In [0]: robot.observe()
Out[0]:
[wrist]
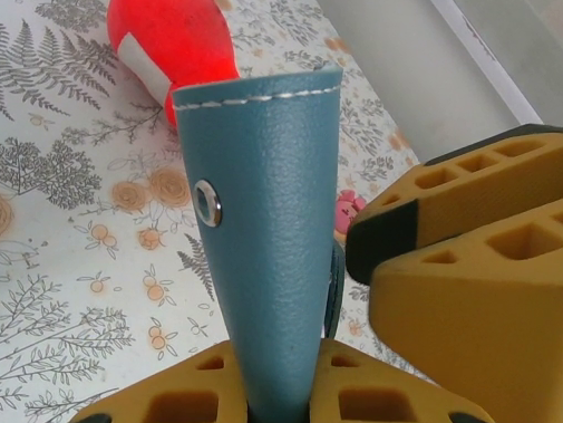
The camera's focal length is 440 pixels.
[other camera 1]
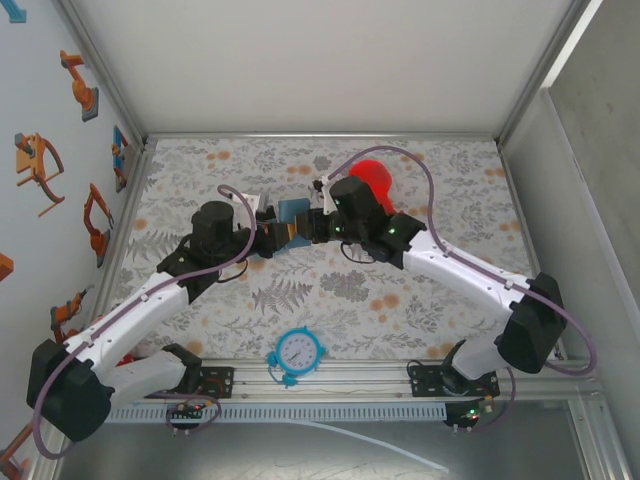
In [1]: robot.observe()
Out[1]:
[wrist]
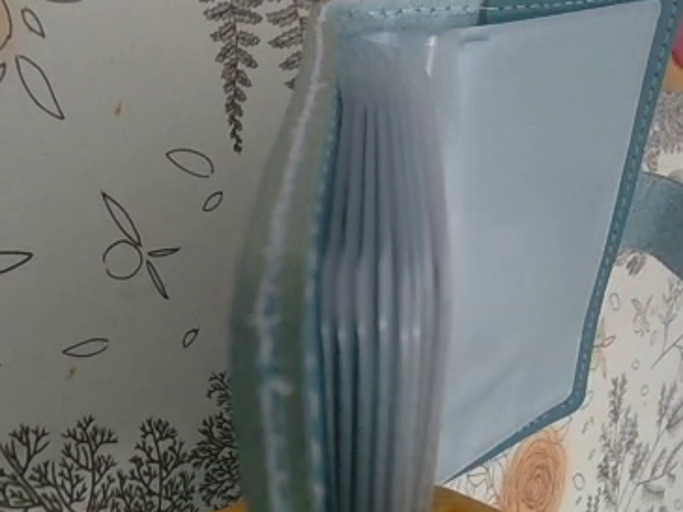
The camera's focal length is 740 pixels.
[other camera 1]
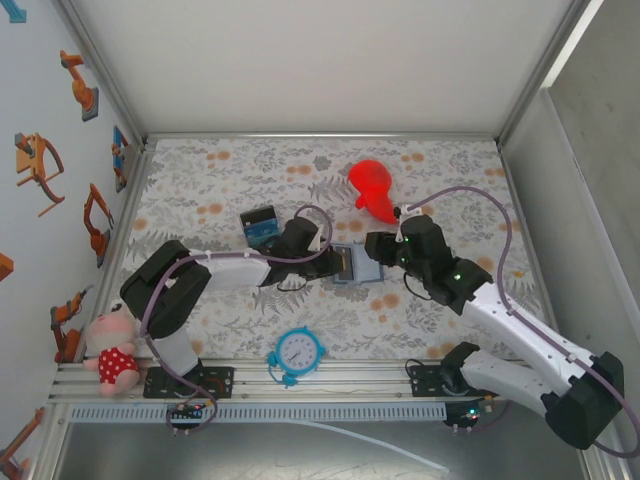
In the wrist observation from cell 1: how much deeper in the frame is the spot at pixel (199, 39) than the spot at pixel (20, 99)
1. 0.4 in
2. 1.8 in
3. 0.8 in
3. 0.8 in
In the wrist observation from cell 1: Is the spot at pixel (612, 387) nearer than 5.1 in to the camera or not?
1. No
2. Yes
1. No
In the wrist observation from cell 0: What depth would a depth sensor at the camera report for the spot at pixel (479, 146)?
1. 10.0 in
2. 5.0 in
2. 5.0 in
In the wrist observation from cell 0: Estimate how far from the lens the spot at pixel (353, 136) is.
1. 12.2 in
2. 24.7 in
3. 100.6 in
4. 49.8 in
2. 24.7 in
